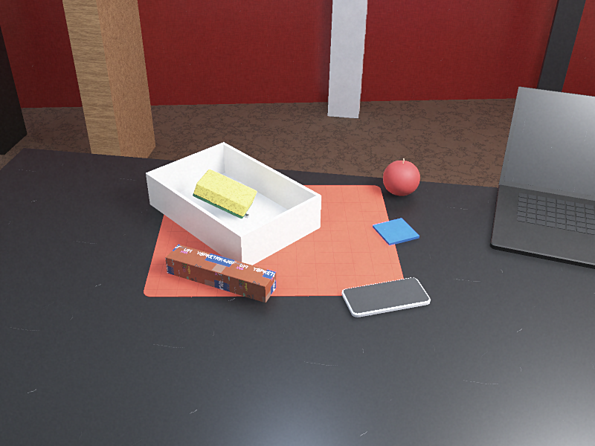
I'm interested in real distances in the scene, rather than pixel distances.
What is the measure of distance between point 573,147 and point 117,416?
1.049 meters

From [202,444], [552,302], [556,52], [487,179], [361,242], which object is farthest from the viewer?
[556,52]

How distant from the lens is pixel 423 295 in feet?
3.572

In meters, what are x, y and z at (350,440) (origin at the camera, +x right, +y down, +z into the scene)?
(0.072, 0.293, 0.856)

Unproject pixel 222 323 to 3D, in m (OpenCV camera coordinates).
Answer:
(-0.122, 0.164, 1.038)

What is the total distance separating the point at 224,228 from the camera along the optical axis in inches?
44.80

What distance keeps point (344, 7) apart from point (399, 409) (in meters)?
2.719

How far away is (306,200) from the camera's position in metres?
1.252

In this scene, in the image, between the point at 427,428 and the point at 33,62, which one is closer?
the point at 427,428

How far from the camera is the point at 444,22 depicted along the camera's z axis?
355.4cm

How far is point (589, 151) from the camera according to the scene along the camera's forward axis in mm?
1343

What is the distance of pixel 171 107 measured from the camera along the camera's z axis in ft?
12.063

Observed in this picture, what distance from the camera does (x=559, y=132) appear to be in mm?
1358

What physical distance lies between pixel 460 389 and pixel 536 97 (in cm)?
72.8

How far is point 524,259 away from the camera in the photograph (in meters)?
1.191

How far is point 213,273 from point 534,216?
66.2 cm

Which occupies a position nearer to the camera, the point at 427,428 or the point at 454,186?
the point at 427,428

